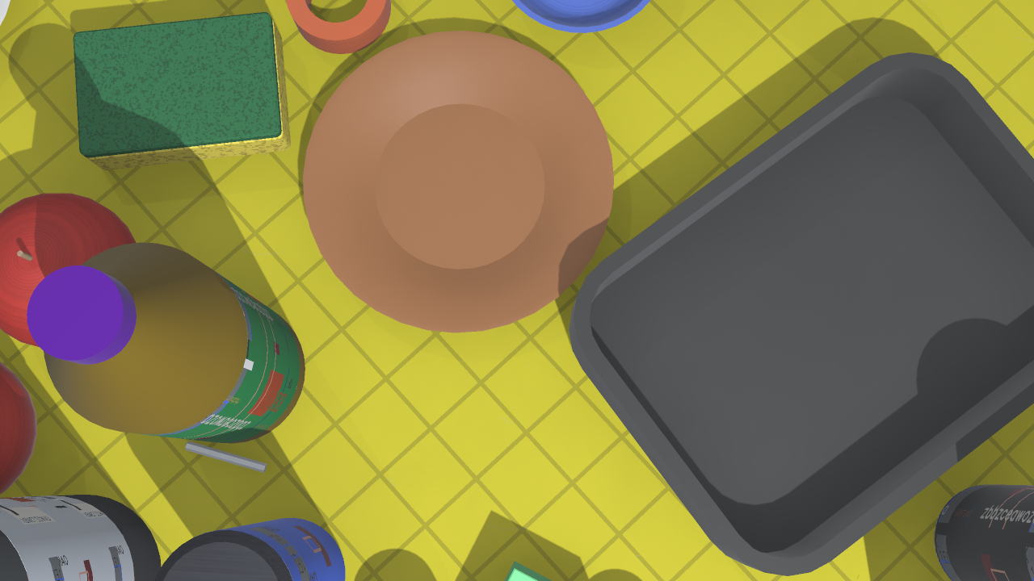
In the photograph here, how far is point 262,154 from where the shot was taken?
58.4cm

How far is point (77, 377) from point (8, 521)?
2.69 inches

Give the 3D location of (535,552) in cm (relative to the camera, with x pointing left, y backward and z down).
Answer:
(-0.9, -55.3, 12.5)

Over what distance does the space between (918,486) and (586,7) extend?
28.1cm

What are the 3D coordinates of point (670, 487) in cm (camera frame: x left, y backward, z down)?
(-7.3, -55.8, 9.5)

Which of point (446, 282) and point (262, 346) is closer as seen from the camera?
point (262, 346)

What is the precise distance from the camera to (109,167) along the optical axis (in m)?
0.576

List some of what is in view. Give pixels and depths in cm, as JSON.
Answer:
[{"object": "plate", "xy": [458, 181], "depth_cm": 57.8}]

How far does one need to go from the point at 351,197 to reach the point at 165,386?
0.619ft

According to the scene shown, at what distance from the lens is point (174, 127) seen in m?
0.555

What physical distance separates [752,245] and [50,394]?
13.78 inches

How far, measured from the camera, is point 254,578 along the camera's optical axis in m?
0.421

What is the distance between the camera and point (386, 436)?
562 millimetres

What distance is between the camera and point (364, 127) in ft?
1.887

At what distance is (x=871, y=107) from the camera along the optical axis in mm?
585

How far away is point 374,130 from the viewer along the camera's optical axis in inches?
22.72

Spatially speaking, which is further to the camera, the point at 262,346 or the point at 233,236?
the point at 233,236
